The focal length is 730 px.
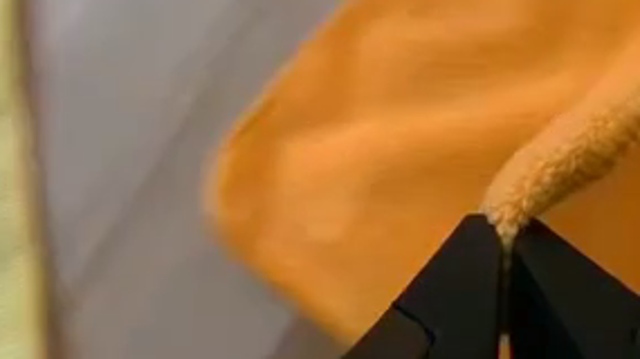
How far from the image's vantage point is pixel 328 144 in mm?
243

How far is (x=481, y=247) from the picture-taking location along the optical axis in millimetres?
90

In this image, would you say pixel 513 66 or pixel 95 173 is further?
pixel 95 173

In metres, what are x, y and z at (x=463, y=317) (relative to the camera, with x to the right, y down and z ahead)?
(0.014, 0.014, 0.071)

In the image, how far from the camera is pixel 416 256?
22.7 cm

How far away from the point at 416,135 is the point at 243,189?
0.197 ft

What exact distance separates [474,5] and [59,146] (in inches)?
6.07

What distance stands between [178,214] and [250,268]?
3.2cm

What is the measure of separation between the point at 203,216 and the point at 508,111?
107mm

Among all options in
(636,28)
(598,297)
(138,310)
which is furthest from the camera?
(138,310)

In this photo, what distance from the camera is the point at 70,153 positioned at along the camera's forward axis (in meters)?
0.274

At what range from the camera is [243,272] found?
0.245 m

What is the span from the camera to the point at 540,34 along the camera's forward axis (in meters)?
0.227

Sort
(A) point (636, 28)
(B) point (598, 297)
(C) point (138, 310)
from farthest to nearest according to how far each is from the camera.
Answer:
(C) point (138, 310) > (A) point (636, 28) > (B) point (598, 297)

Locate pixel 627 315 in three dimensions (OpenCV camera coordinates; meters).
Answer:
(0.031, 0.014, 0.070)

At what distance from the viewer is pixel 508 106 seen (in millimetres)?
225

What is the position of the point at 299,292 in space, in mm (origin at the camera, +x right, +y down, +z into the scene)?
(-5, 35, 237)

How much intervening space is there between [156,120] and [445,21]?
106mm

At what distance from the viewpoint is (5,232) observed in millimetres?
275

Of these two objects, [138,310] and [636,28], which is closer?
[636,28]

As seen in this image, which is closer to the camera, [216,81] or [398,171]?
[398,171]

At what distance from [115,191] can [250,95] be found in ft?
0.186

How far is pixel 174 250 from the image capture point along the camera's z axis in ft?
0.834
